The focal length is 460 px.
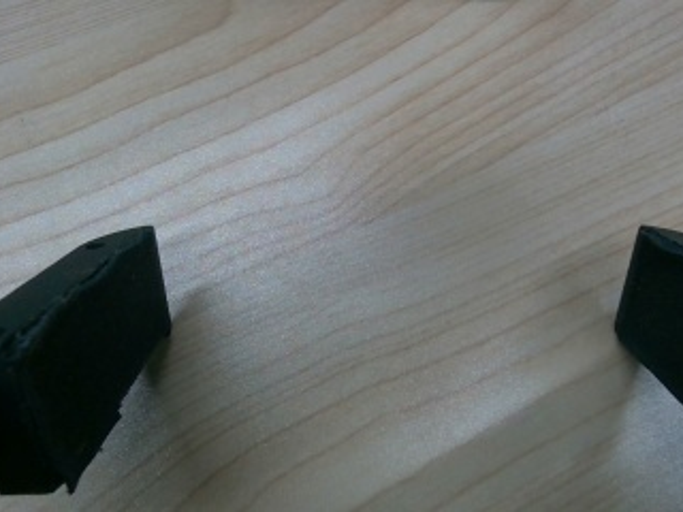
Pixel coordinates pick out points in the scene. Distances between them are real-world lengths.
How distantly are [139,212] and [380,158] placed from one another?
2.35 inches

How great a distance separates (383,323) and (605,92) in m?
0.09

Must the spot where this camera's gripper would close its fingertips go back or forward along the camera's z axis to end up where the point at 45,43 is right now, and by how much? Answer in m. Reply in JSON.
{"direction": "forward", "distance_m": 0.021}

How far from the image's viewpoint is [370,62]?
0.13 meters

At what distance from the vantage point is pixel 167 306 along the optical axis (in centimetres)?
10.1

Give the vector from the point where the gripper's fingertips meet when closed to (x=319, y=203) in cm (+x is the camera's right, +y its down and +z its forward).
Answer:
(-2.0, -1.5, 0.1)

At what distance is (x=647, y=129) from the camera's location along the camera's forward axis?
11.7 centimetres

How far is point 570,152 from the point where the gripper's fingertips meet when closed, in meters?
0.05

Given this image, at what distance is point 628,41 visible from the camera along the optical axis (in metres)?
0.13

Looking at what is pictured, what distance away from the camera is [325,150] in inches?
4.60

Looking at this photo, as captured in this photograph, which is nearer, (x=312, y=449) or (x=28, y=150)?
(x=312, y=449)

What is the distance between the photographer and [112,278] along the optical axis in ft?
0.24

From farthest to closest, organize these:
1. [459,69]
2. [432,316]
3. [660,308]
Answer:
1. [459,69]
2. [432,316]
3. [660,308]

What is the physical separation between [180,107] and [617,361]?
121 mm

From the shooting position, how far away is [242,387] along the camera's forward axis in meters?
0.10

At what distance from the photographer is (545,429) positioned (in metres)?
0.09

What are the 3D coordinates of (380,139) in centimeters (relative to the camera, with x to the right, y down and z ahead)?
(1.0, -3.0, 11.7)

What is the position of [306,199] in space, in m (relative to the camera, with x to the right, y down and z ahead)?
(-0.008, -0.014, 0.112)

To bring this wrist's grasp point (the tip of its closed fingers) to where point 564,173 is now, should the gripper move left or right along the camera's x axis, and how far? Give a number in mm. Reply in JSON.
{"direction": "right", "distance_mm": 41}

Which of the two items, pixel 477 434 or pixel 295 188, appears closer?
pixel 477 434

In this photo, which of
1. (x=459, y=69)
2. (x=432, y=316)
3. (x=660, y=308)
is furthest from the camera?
(x=459, y=69)

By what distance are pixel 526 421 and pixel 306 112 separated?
0.09 meters

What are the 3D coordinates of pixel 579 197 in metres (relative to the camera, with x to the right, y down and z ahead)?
(0.058, -0.014, 0.110)

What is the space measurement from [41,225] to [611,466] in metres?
0.14

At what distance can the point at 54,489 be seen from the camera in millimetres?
62

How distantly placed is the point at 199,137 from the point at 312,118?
2.9cm
